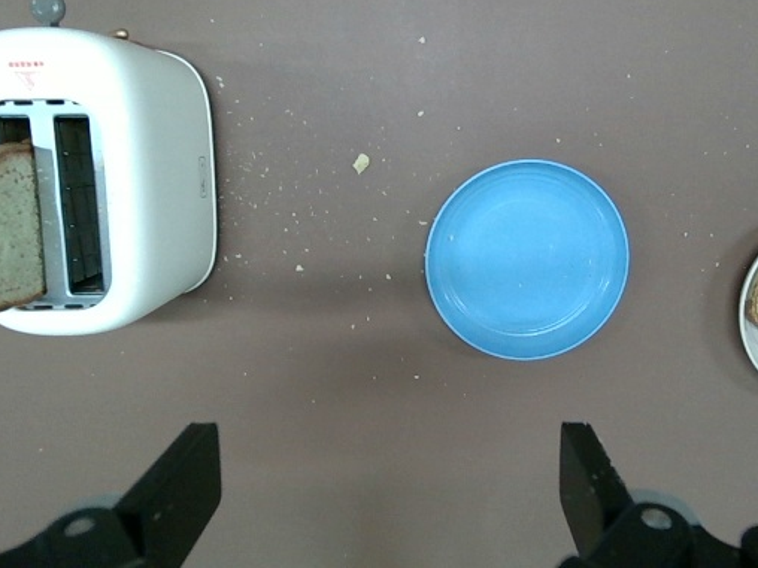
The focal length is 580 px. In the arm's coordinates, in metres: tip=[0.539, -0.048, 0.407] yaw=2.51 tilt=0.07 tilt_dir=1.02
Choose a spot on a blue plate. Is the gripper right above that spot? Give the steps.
Blue plate: at (528, 246)
Where the gripper would land: (416, 214)
Gap right in the picture ≈ 0.112 m
Gap up in the picture ≈ -0.035 m
Picture right, in the arm's axes = (cos(yaw), sin(yaw)) = (cos(2.51), sin(2.51)) = (-0.807, 0.590)
Picture up, in the arm's axes = (-sin(yaw), cos(yaw)) = (-0.590, -0.807)
Move = gap right · picture right + gap up · picture up = 0.112 · (-0.807, 0.590) + (-0.035) · (-0.590, -0.807) = (-0.070, 0.094) m
New position = tip + move = (0.539, -0.048) + (-0.070, 0.094) = (0.469, 0.046) m
Distance to move = √((-0.070)² + 0.094²) = 0.117 m
Lined up (within 0.02 m)? 0.117 ≥ 0.02, so no
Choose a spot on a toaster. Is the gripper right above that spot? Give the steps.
Toaster: at (114, 112)
Where the gripper would land: (416, 214)
Gap right in the picture ≈ -0.205 m
Gap up in the picture ≈ 0.102 m
Picture right, in the arm's axes = (cos(yaw), sin(yaw)) = (cos(2.51), sin(2.51)) = (-0.807, 0.590)
Picture up, in the arm's axes = (-sin(yaw), cos(yaw)) = (-0.590, -0.807)
Move = gap right · picture right + gap up · picture up = -0.205 · (-0.807, 0.590) + 0.102 · (-0.590, -0.807) = (0.105, -0.203) m
New position = tip + move = (0.539, -0.048) + (0.105, -0.203) = (0.644, -0.251) m
Distance to move = √(0.105² + (-0.203)²) = 0.229 m
Lined up (within 0.02 m)? 0.229 ≥ 0.02, so no
